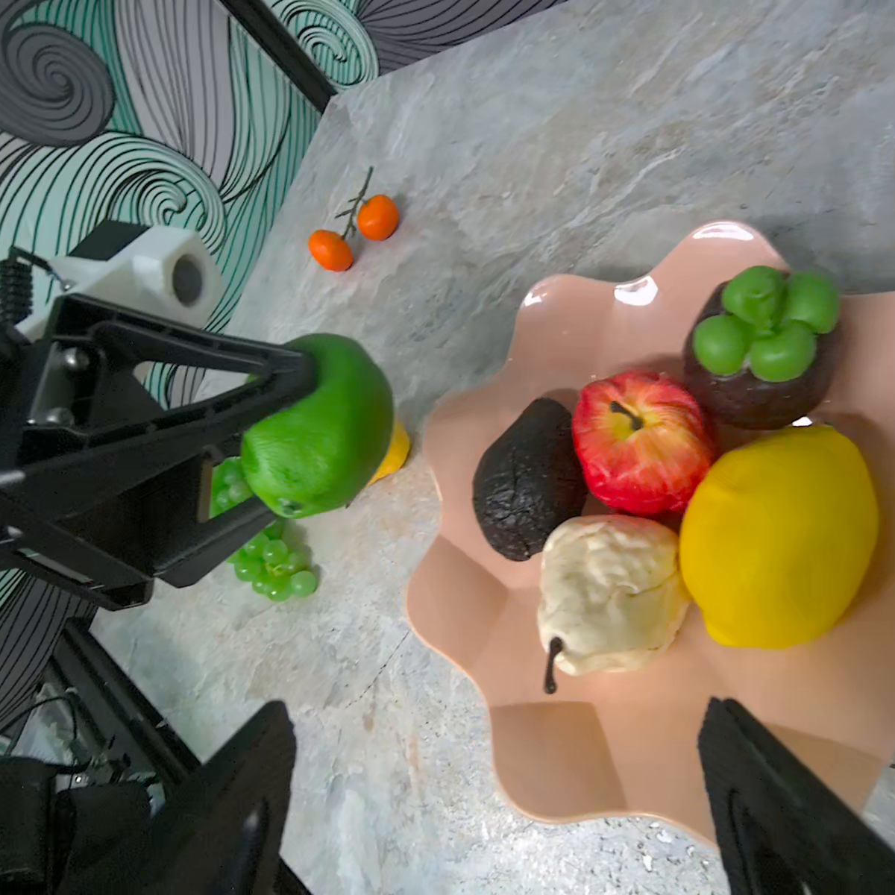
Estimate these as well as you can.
If the image were mirrored left-to-right, which side would the dark avocado be on relative to the dark green-topped fruit at (763, 349), right or left?
=> Right.
Which side of the image centre has room free of the beige bumpy fruit at (611, 597), left or right?
=> Left.
Pushing the dark green-topped fruit at (763, 349) away from the dark avocado: left or right, camera view?
=> Right.
Swiping the lemon away from the gripper: left or right, from the camera's view?
=> Right.
If an object sitting exactly at the photo's centre swapped places with the beige bumpy fruit at (611, 597), which way would the beige bumpy fruit at (611, 597) move, left or right?
=> Left.
When handing tools across in bottom-to-top image order, which of the dark green-topped fruit at (763, 349) or the lemon passes over last?
=> The dark green-topped fruit.
